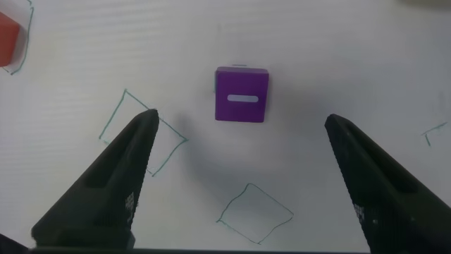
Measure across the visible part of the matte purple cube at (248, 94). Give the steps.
True size ≈ 2.9 cm
Edges: (216, 93), (266, 95)
Size in pixels = sqrt((266 - 216)^2 + (95 - 93)^2) = 50 px
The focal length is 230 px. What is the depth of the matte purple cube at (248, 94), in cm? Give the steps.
Depth = focal length * true size / size in pixels = 230 * 2.9 / 50 = 13.3 cm
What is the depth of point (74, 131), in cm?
16.4
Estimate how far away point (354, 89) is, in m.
0.142
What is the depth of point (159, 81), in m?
0.146
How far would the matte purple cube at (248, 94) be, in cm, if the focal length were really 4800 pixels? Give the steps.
Depth = focal length * true size / size in pixels = 4800 * 2.9 / 50 = 278.4 cm
